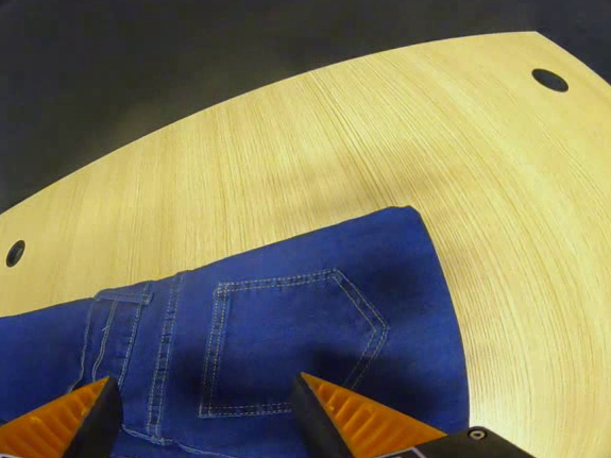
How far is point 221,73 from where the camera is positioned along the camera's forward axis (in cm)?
36.3

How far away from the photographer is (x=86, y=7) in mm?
229

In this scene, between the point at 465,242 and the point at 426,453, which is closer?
the point at 426,453

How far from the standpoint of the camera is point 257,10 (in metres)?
0.293

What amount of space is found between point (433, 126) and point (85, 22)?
372 millimetres

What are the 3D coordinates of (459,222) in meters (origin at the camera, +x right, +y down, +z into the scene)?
(0.117, -0.006, 0.237)

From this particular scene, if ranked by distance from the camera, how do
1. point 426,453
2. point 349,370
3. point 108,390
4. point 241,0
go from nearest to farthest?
point 426,453
point 108,390
point 349,370
point 241,0

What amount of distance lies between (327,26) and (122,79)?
25.6 centimetres

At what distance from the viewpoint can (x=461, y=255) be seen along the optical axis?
0.732 ft

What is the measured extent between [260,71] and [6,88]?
320 mm

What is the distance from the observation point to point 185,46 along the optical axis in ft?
1.036

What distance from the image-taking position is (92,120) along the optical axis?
36.7cm

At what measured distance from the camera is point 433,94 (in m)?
0.314

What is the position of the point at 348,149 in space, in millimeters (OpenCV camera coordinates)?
(42, -80, 301)

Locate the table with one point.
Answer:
[524, 201]

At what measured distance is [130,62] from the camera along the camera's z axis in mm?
315

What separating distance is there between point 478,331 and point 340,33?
36.2 cm

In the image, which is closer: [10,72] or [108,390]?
[108,390]
